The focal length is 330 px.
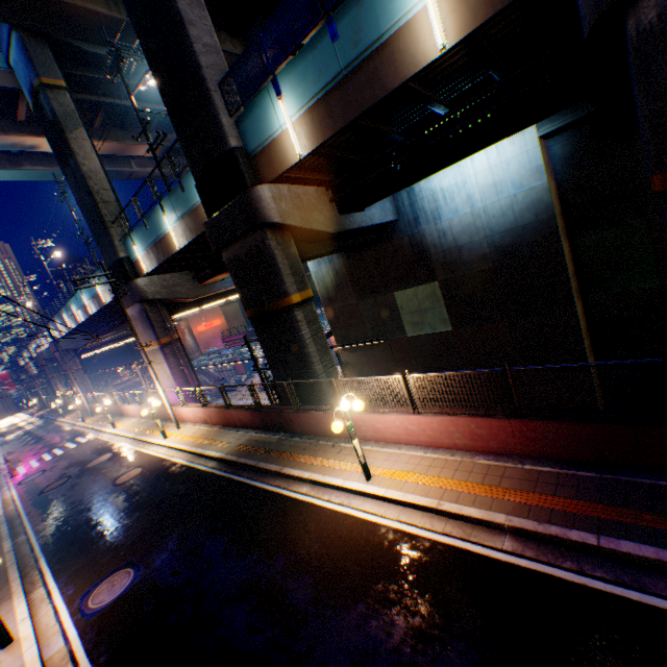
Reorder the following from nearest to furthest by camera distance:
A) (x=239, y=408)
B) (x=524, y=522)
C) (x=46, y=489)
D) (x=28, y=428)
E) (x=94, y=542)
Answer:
(x=524, y=522)
(x=94, y=542)
(x=239, y=408)
(x=46, y=489)
(x=28, y=428)

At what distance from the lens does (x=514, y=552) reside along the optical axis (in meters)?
5.84

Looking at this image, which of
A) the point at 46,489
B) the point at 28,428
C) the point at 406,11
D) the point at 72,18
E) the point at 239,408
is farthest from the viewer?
the point at 28,428

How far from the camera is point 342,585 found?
638 centimetres

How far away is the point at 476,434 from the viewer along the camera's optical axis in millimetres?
8164

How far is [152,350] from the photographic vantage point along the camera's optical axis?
23.7 meters

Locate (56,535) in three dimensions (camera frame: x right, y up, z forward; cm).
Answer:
(-1025, -747, 1235)

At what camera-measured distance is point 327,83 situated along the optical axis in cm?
980

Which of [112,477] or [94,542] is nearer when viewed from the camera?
[94,542]

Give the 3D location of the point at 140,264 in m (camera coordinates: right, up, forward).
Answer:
(-12.56, 4.50, 21.67)

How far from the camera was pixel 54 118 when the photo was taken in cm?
2033

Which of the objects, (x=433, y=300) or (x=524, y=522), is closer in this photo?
(x=524, y=522)

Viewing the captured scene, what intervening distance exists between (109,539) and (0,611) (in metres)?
2.62

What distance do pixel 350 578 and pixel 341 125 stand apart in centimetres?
1154

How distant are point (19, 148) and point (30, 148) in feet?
2.39

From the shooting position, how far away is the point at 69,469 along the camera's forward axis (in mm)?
19781

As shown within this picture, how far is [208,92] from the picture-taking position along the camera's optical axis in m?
12.0

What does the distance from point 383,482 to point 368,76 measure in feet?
35.4

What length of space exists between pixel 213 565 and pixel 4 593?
22.7 feet

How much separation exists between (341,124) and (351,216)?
6.00 metres

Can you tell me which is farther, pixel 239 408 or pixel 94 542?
pixel 239 408

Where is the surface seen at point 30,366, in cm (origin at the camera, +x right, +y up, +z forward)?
(-3853, -418, 4244)

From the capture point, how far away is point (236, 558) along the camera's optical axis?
805cm
